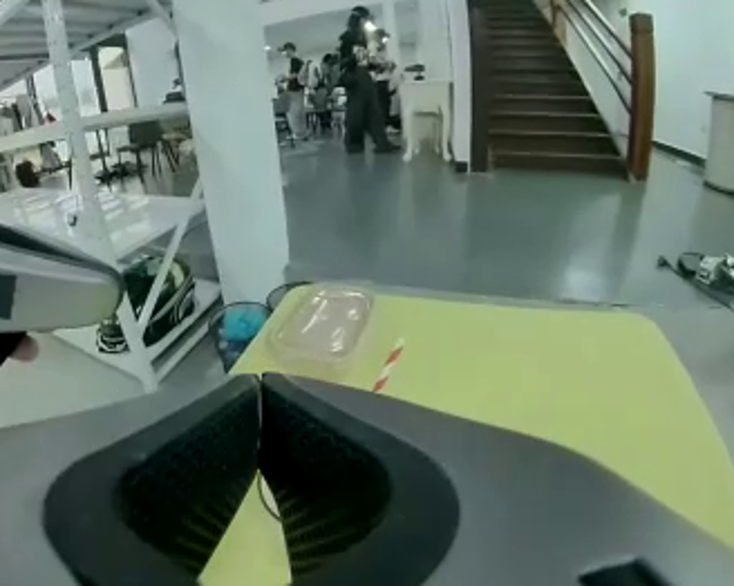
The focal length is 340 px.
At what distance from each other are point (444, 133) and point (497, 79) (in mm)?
930

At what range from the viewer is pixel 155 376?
1.140 meters

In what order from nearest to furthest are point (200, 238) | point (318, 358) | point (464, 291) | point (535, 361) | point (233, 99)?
point (318, 358) → point (535, 361) → point (233, 99) → point (464, 291) → point (200, 238)

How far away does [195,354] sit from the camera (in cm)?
130.3

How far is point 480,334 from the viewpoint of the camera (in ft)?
1.779

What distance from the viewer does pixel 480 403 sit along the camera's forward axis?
0.442 metres

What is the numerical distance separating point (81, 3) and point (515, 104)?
356.3 cm

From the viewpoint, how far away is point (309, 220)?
200.5cm

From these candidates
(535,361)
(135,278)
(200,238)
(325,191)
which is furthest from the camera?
(325,191)

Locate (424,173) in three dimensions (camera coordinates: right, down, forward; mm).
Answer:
(513, -981, 2820)

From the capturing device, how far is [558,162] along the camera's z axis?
2746 mm

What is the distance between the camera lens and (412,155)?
11.070 ft

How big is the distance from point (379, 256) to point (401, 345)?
1.128 meters

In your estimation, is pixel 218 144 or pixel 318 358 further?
pixel 218 144

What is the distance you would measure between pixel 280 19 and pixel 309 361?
23.813 feet

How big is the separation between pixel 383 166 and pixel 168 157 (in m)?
2.629

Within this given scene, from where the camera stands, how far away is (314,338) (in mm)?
514

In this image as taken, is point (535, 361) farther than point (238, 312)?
No

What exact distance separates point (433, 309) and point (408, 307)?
4.0cm

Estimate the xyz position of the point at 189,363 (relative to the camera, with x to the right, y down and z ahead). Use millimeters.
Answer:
(-692, 314, 1264)

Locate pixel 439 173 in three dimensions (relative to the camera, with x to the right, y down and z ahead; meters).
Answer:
(0.639, -0.965, 2.791)

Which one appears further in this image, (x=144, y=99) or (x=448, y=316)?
(x=144, y=99)

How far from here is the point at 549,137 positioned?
2.839 m
